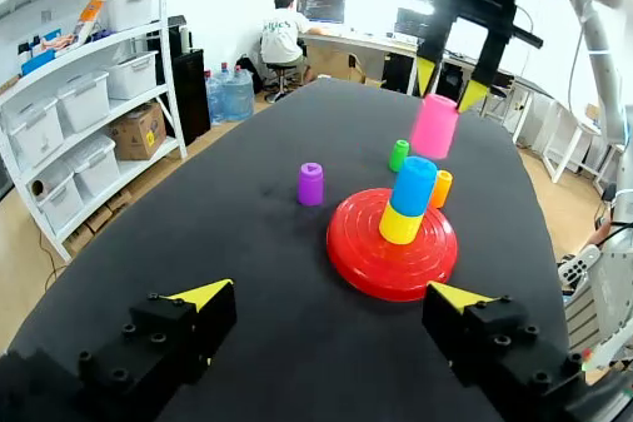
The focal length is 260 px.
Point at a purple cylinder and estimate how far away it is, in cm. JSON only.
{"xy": [312, 179], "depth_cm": 35.6}
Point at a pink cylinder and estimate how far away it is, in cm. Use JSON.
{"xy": [432, 133], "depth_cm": 22.3}
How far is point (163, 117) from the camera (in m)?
1.537
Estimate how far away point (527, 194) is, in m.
0.460
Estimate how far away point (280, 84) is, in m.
2.548
